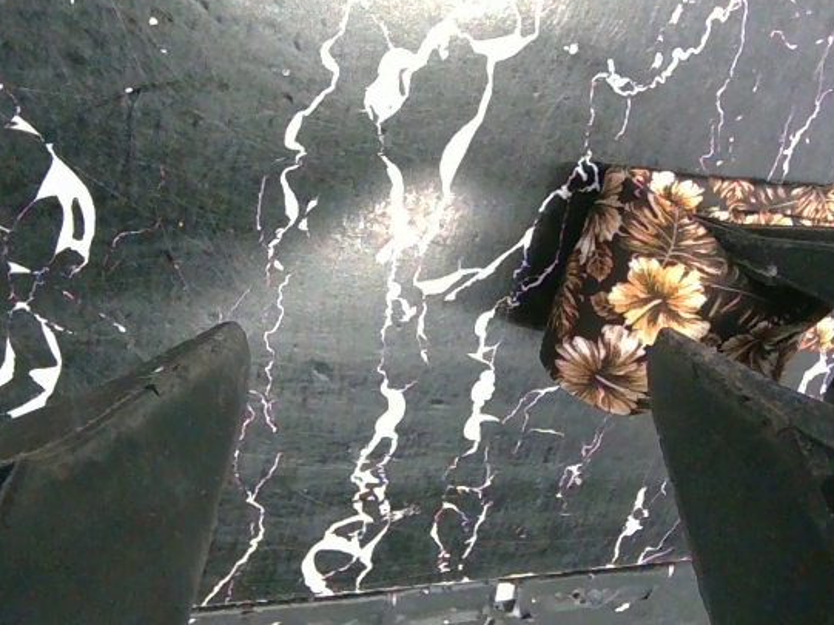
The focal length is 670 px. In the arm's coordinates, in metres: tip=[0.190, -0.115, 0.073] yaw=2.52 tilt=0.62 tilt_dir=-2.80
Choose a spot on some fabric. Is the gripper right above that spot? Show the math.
Fabric: pixel (652, 278)
Spot straight below the gripper: (372, 250)
Gap right in the image ≈ 0.068 m
Gap up in the image ≈ -0.003 m
Image right, in the arm's axes = (cos(yaw), sin(yaw)) = (cos(2.52), sin(2.52)) = (-0.813, 0.582)
Image up, in the arm's axes = (-sin(yaw), cos(yaw)) = (-0.582, -0.813)
Move = gap right · image right + gap up · image up = 0.068 · (-0.813, 0.582) + (-0.003) · (-0.582, -0.813) = (-0.054, 0.042) m
New position = tip + move = (0.190, -0.115) + (-0.054, 0.042) = (0.136, -0.073) m
Length of the move = √((-0.054)² + 0.042²) = 0.068 m
Lined up (within 0.02 m)? 0.068 ≥ 0.02, so no
